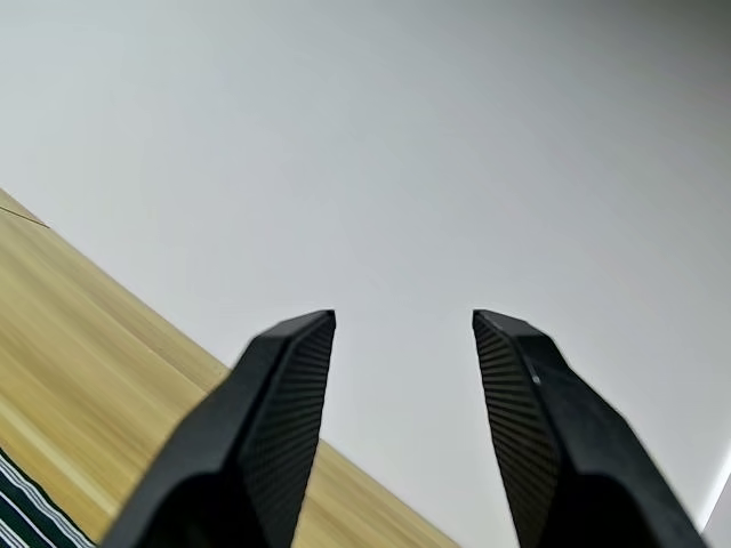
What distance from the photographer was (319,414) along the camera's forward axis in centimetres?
8.7

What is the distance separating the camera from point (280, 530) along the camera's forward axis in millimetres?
66

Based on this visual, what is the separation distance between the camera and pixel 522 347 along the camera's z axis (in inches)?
2.74

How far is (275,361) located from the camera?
2.59 inches

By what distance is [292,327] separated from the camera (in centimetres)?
7.9

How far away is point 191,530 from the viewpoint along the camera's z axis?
2.07 inches
